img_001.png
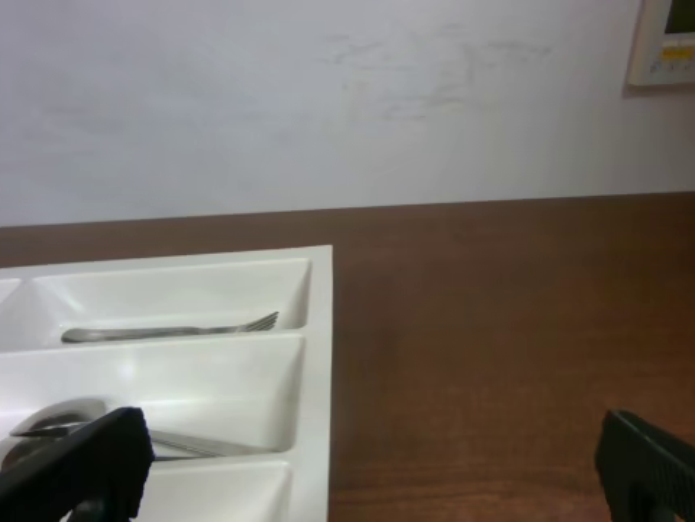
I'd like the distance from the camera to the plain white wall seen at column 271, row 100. 22.1 inches
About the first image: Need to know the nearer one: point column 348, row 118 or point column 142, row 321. Point column 142, row 321
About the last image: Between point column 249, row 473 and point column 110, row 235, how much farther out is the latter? 14.3 inches
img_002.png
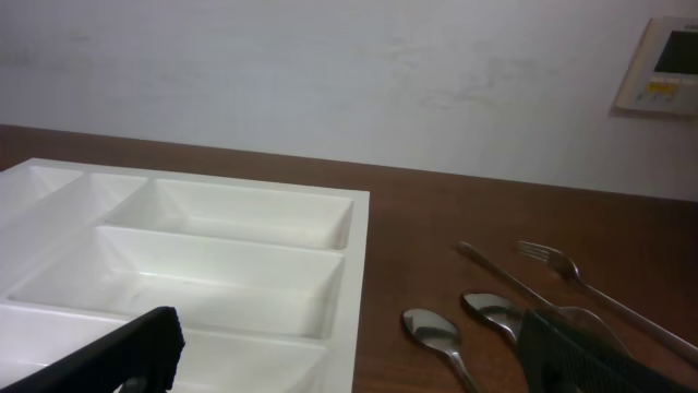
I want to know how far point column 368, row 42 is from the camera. 21.2 inches
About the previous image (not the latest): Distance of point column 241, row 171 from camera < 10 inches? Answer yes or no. No
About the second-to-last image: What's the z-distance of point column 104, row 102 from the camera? 22.2 inches
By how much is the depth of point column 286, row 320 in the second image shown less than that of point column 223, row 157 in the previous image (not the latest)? 10.9 inches
